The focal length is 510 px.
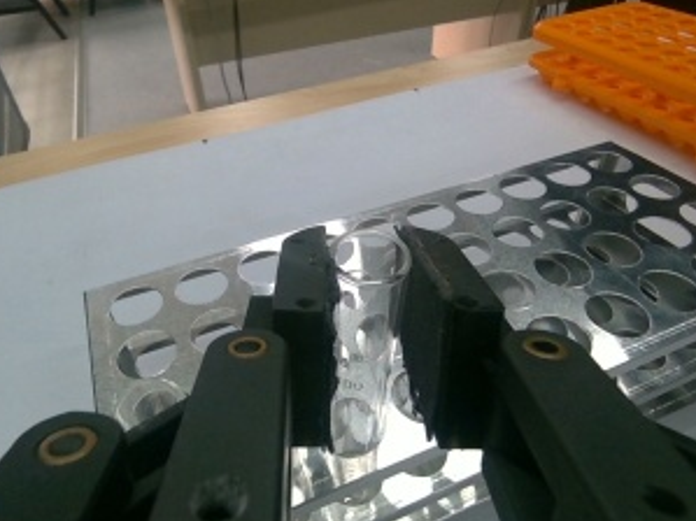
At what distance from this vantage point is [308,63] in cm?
224.6

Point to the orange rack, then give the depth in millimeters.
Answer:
(678,63), 376 millimeters

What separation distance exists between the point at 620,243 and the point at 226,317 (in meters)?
0.143

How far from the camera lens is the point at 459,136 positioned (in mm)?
403

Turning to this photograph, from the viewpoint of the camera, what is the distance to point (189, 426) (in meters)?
0.058

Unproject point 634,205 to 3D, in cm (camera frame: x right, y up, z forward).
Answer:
(11.3, 2.2, 20.8)

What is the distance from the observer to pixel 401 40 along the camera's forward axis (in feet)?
8.051

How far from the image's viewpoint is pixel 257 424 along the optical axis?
5.9 cm

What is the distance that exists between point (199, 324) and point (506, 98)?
380 mm

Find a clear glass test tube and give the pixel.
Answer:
(373, 257)

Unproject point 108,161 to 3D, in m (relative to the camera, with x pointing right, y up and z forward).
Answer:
(-0.208, 0.086, 0.423)

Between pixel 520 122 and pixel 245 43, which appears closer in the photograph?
pixel 520 122

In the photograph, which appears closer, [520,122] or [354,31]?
[520,122]

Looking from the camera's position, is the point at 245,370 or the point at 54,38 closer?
the point at 245,370

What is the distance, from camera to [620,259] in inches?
7.22

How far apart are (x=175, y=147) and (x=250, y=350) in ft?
1.200

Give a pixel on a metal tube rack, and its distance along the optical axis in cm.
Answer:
[564,238], 19.2 cm

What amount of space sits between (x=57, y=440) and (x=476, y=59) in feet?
1.933

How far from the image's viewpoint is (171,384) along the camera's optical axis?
0.472 feet

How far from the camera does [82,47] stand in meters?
2.731
